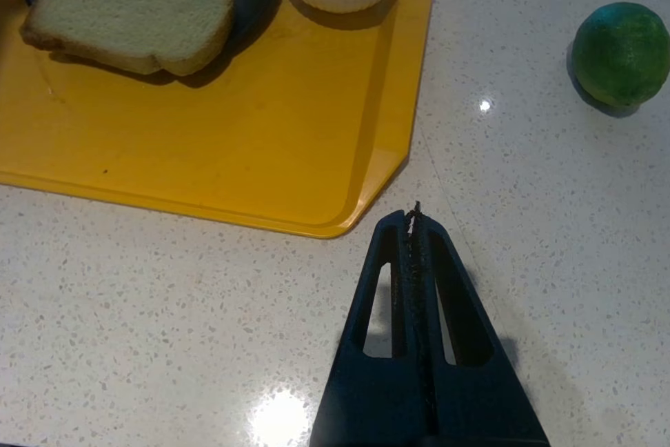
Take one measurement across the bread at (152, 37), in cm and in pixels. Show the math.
Physical size ≈ 14.3 cm
Endpoints: (22, 37), (227, 37)
Size in the image = 227 - 22 = 205 px
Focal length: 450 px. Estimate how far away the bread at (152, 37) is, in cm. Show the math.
Distance = focal length × physical size / size in the image = 450 × 14.3 / 205 = 31.4 cm
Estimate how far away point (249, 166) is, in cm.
32.4
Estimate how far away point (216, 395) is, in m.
0.285
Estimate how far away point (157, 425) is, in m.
0.279
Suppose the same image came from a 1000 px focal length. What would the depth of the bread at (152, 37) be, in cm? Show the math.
Distance = focal length × physical size / size in the image = 1000 × 14.3 / 205 = 69.8 cm
